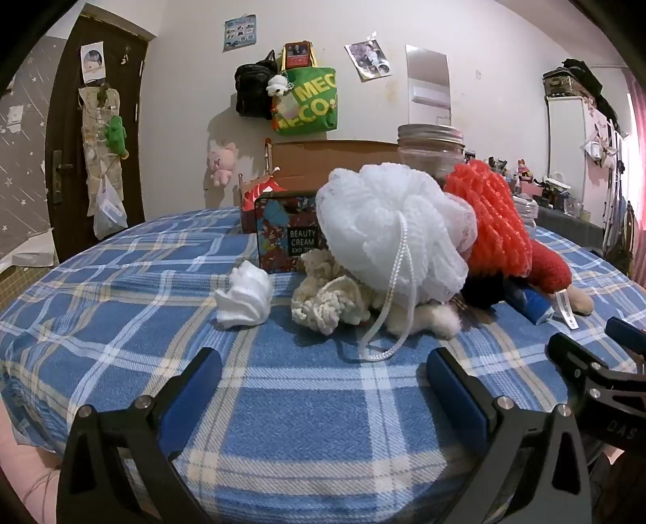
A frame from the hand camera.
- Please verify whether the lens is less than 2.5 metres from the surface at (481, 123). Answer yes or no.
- yes
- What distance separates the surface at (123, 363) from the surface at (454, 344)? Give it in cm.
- The surface at (123, 363) and the surface at (454, 344) sit about 18.5 centimetres from each other.
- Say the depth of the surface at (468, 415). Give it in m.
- The camera is separated from the surface at (468, 415) by 0.066 metres.
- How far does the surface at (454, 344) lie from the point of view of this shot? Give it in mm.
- The distance from the camera to the surface at (454, 344) is 121 millimetres.
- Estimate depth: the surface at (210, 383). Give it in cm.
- The depth of the surface at (210, 383) is 9.2 centimetres.
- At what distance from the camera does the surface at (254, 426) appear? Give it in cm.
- The distance between the lens and the surface at (254, 426) is 8.1 centimetres.
